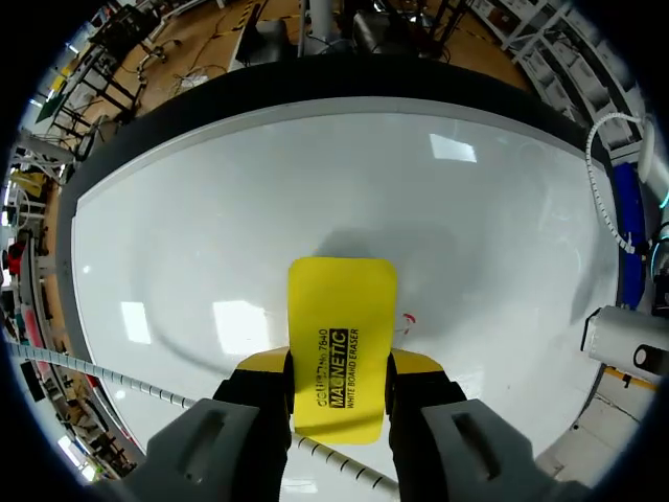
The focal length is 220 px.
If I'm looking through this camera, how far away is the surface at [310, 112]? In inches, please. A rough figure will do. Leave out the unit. 5
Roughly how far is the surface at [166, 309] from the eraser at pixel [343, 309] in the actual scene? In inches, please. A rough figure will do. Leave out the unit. 6
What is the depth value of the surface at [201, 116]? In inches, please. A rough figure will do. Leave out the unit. 5
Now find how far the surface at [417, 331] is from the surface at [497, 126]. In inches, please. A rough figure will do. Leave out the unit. 7
